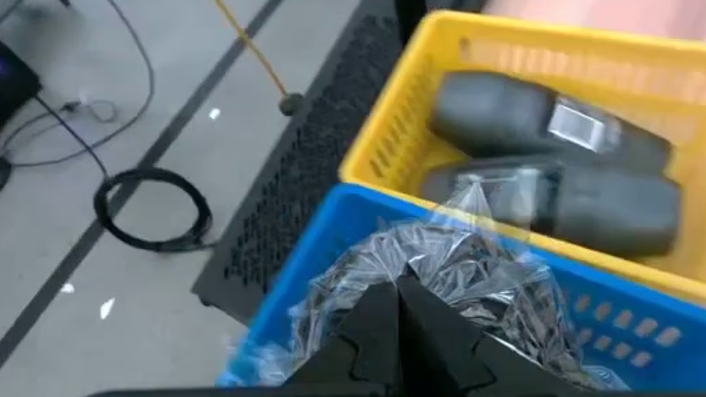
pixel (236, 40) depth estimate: 174.3 cm
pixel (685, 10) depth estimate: 25.9 cm
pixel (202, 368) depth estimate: 108.8 cm
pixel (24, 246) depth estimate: 144.0 cm
